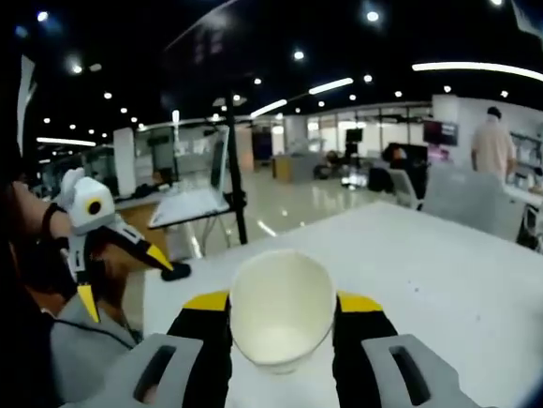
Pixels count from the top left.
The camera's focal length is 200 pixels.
Say the depth of the stand @ <234, 165>. -> About 0.74 m.
Could you estimate how far the surface at <168, 141> is from the camera? -> About 5.16 m.
At what distance from the camera does the surface at <242, 249> appear? -> About 0.65 m.
depth from camera for the surface at <339, 134> -> About 5.17 m.
how about the surface at <305, 128>, is it farther than 10 m from the camera -> No.
Need the farther of the surface at <121, 168> and the surface at <229, 37> from the camera. -> The surface at <121, 168>.
depth from camera for the surface at <375, 159> -> About 4.29 m.
What is the distance between the surface at <168, 141> and the stand @ <234, 165>, measured point to point? -> About 5.57 m.
